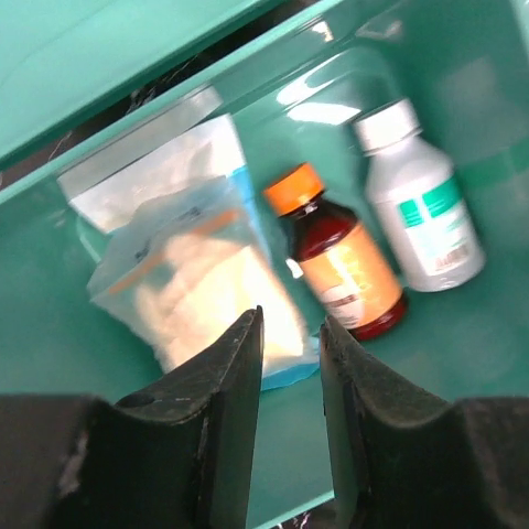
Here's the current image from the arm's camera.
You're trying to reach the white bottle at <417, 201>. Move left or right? right
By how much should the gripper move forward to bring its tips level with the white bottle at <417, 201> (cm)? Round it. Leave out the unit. 8
